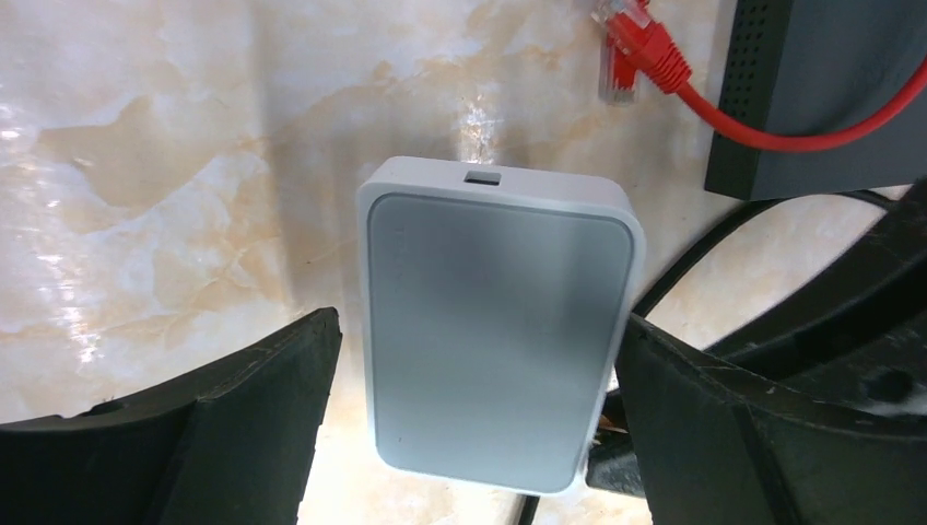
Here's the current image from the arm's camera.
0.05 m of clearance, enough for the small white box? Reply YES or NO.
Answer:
NO
